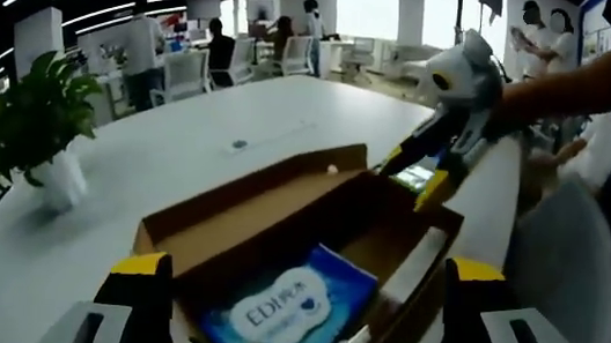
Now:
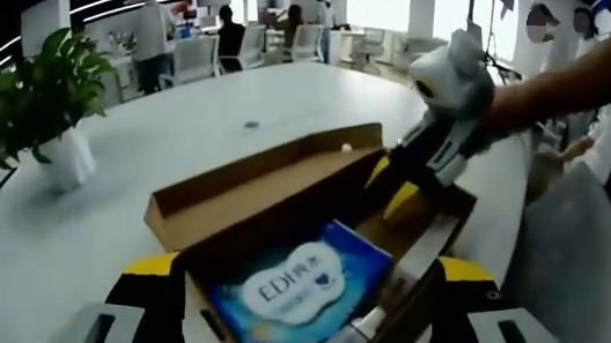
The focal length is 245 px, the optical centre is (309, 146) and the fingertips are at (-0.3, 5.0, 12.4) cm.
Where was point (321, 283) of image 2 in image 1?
[307, 308]
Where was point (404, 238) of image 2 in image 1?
[389, 260]
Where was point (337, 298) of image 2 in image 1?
[322, 322]
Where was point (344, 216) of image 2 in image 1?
[329, 240]
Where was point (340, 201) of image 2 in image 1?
[326, 225]
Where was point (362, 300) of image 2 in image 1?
[347, 324]
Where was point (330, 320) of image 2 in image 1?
out of view
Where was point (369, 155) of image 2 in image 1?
[355, 177]
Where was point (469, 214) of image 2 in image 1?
[457, 233]
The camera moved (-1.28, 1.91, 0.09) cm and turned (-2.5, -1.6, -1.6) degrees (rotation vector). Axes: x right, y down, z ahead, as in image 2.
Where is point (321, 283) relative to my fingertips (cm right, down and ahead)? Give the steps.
In image 1: (307, 308)
Lens distortion: too large to triangulate
Depth ≈ 21.7 cm
Right of the camera ≈ 1.3 cm
Down from the camera ≈ 13.8 cm
Offset = (right, down, depth) − fingertips = (1.3, 13.8, 21.7) − (-0.3, 5.0, 12.4) = (1.6, 8.8, 9.3) cm
Between the fingers? no
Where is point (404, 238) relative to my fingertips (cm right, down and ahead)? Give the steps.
In image 1: (389, 260)
Lens distortion: too large to triangulate
Depth ≈ 29.3 cm
Right of the camera ≈ 12.7 cm
Down from the camera ≈ 12.4 cm
Offset = (right, down, depth) − fingertips = (12.7, 12.4, 29.3) − (-0.3, 5.0, 12.4) = (13.0, 7.4, 16.9) cm
Between the fingers? no
